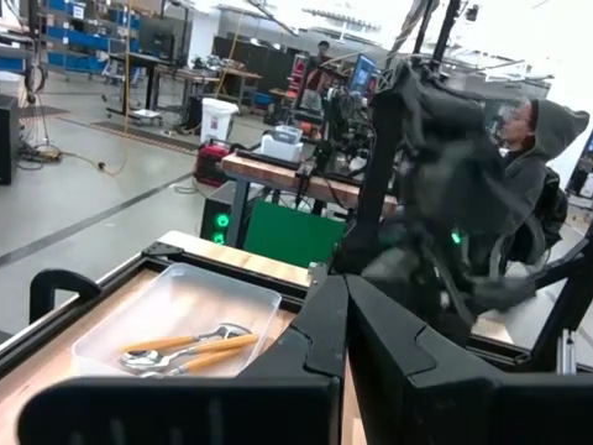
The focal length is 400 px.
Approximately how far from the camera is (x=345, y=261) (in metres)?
0.681

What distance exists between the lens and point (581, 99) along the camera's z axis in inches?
170.52

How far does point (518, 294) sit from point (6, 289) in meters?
2.292

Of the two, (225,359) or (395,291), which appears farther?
(225,359)

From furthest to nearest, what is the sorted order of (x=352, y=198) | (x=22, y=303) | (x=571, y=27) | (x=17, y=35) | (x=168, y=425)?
(x=571, y=27) → (x=17, y=35) → (x=22, y=303) → (x=352, y=198) → (x=168, y=425)

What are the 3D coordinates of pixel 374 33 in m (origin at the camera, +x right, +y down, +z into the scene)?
(0.920, -2.203, 4.644)

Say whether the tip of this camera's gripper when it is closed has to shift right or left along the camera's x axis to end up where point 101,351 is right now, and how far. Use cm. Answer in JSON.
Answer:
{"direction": "left", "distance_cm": 24.8}

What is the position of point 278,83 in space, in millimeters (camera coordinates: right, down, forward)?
(-219, -1734, 5011)

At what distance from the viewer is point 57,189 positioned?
3.204 meters

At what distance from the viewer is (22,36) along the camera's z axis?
362.3 cm

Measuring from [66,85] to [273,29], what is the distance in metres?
3.225

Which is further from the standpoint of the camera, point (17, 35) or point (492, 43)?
point (492, 43)

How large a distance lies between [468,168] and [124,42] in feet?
18.833

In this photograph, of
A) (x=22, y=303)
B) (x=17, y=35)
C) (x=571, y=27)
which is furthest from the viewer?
(x=571, y=27)

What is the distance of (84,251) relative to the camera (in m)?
2.439

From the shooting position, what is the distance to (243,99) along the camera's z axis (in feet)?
16.893

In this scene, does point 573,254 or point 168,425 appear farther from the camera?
point 573,254

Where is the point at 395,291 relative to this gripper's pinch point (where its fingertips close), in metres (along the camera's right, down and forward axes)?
(0.078, 0.043, 0.257)

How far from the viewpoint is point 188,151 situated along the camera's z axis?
506.5cm

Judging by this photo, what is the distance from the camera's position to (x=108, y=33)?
520.1 centimetres

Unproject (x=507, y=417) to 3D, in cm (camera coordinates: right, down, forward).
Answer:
(1.9, 1.8, 3.5)

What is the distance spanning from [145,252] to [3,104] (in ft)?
10.049

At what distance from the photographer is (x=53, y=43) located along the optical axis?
526.4 centimetres

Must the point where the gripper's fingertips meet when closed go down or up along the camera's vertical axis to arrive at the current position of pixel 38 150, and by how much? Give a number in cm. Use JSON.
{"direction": "up", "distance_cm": 68.0}

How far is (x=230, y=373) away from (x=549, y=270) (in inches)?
20.32

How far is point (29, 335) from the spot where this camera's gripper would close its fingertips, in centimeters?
54.9

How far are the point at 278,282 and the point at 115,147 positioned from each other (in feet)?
14.459
